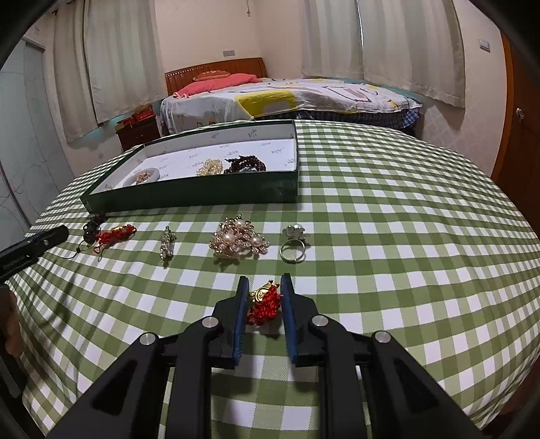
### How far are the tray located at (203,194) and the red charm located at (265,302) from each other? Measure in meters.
0.140

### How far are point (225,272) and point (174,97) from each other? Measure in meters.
2.415

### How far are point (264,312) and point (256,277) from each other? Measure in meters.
0.037

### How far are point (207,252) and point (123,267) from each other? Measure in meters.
0.089

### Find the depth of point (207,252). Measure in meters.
0.167

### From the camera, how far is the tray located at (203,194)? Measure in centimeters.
20.8

